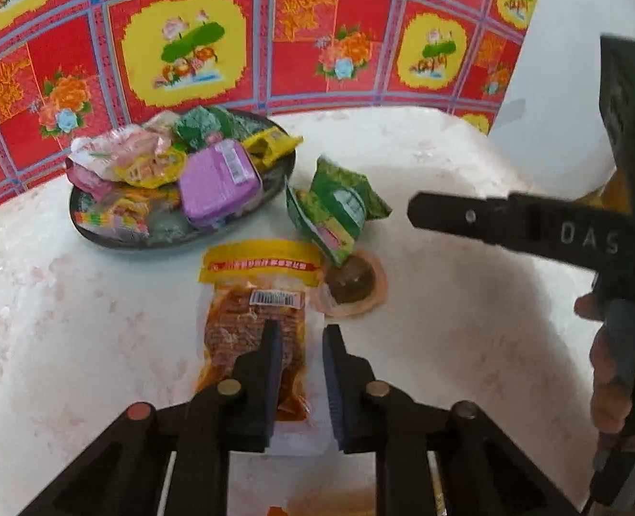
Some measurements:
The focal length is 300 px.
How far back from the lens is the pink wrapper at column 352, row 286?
About 0.152 metres
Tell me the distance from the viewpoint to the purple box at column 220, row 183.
About 0.155 metres
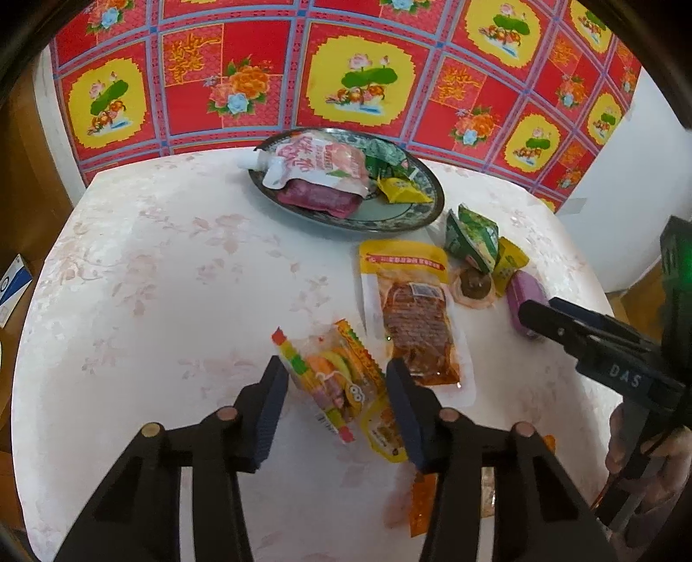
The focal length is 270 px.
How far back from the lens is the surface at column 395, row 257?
About 0.174 metres
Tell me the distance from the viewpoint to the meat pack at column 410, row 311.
About 0.154 metres
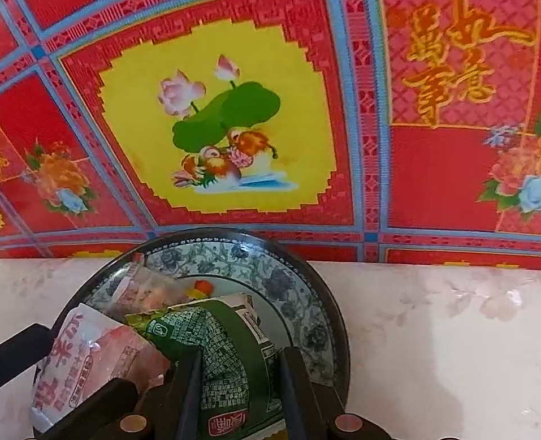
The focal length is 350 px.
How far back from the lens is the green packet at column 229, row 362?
About 0.103 metres
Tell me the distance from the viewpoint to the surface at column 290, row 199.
About 0.186 metres
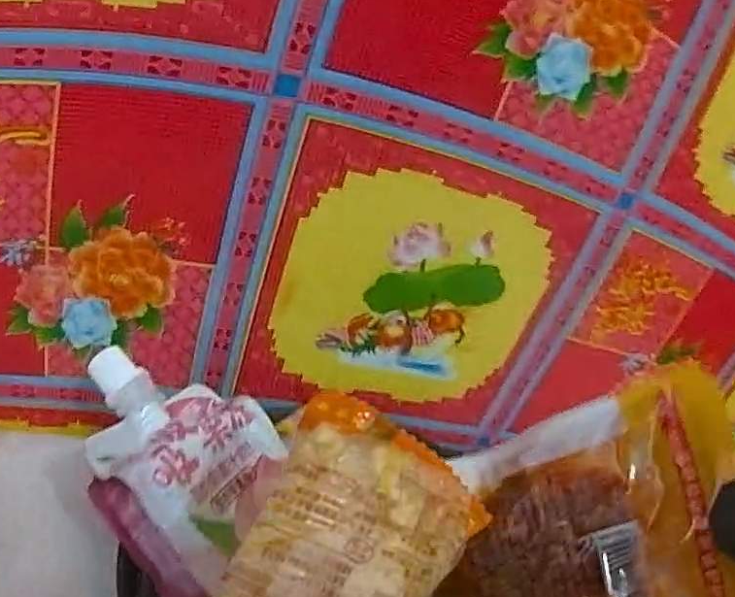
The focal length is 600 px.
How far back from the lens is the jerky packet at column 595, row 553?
About 0.126 metres
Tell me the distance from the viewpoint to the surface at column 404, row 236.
About 0.233 metres
